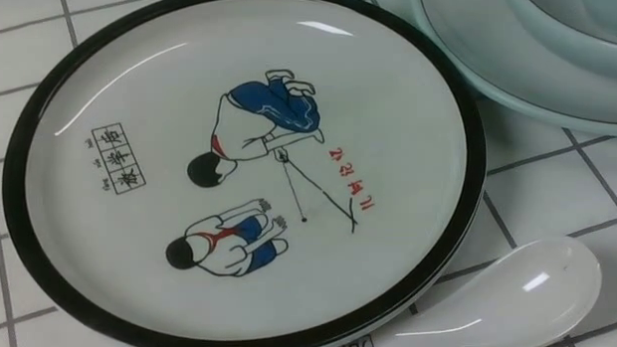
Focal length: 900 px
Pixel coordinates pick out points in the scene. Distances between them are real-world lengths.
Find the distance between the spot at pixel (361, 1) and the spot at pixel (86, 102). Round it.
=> 13 cm
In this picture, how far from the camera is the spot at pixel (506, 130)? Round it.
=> 39 cm
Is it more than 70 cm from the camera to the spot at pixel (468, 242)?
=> No
